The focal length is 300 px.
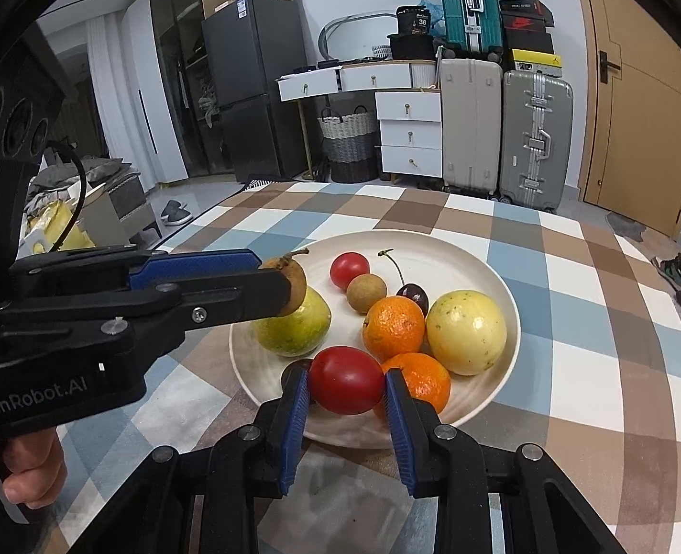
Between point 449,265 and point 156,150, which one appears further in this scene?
point 156,150

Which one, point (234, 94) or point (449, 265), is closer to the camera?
point (449, 265)

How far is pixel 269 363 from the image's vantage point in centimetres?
16.8

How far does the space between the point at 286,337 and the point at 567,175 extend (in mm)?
2365

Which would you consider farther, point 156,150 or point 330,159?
point 156,150

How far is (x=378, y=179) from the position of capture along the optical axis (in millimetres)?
1871

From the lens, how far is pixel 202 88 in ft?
6.33

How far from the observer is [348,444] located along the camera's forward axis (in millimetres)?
106

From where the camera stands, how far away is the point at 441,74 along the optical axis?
1.23 meters

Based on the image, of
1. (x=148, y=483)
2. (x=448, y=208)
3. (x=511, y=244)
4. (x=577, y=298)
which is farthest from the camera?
(x=448, y=208)

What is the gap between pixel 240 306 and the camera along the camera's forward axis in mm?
107

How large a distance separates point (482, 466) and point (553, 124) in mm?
1684

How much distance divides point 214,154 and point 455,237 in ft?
8.56

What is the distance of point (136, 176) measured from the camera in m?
1.26

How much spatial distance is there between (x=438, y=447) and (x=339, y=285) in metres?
0.15

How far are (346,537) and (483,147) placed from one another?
170.4cm

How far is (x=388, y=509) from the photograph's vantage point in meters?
0.10

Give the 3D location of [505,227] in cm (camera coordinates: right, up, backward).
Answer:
(17.2, 5.6, -27.2)

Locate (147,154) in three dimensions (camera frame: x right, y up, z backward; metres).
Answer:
(-2.087, 1.382, -2.488)

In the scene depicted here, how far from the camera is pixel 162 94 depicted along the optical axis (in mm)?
2073

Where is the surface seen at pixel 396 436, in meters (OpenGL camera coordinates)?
(0.019, -0.053, -0.086)

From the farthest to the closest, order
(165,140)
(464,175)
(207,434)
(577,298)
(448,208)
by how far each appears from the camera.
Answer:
1. (165,140)
2. (464,175)
3. (448,208)
4. (577,298)
5. (207,434)

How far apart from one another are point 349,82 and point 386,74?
0.23 meters
